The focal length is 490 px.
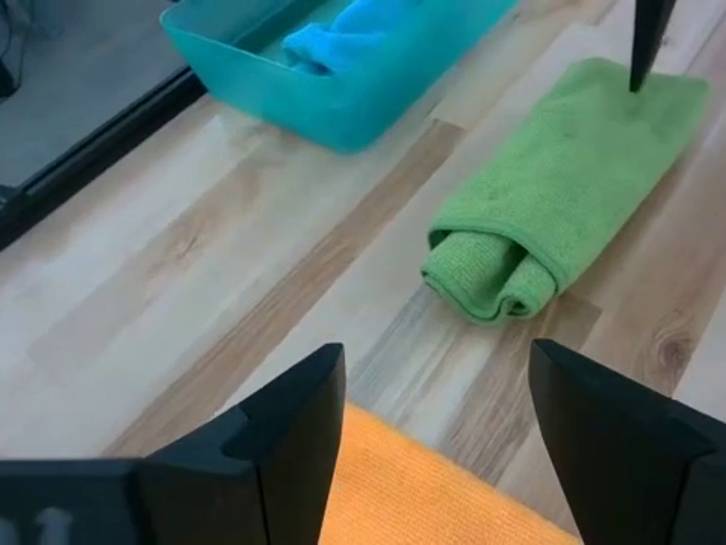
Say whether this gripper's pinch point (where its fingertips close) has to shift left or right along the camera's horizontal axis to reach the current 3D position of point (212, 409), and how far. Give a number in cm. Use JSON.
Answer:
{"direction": "left", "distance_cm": 9.3}

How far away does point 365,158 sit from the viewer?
33.8 centimetres

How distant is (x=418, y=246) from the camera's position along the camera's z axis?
0.29m

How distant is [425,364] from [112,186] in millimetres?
277

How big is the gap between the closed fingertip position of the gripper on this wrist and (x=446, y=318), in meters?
0.15

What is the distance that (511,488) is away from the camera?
20.4 cm

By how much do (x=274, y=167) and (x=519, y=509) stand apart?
26.4 cm

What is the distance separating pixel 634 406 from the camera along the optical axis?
7.0 centimetres

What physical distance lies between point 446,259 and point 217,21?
29.5 cm

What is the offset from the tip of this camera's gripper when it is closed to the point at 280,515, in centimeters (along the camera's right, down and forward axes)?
(-2.7, 1.3, -4.3)

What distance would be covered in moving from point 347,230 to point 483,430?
0.14 m

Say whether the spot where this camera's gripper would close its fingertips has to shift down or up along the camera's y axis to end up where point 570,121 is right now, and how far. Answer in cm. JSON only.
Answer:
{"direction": "up", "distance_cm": 10.4}

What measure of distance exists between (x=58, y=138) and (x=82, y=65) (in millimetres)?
529

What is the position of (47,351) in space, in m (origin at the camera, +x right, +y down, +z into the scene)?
(-0.186, 0.047, 0.297)

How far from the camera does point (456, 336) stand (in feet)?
0.82

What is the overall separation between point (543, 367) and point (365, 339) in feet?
0.55

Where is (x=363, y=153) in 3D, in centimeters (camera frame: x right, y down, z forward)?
(0.1, -8.2, 34.2)

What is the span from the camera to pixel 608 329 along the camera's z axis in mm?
234

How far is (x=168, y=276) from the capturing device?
1.024ft

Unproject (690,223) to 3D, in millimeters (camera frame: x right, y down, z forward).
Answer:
(179, -27, 257)

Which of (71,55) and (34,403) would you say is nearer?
(34,403)

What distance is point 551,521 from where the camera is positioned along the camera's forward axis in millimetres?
194

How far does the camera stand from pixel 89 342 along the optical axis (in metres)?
0.29

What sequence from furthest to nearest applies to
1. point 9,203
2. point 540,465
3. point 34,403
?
point 9,203, point 34,403, point 540,465

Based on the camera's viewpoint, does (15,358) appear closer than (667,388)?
No

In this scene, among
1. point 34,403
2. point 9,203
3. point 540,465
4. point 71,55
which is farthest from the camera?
point 71,55

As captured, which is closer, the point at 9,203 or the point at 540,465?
the point at 540,465
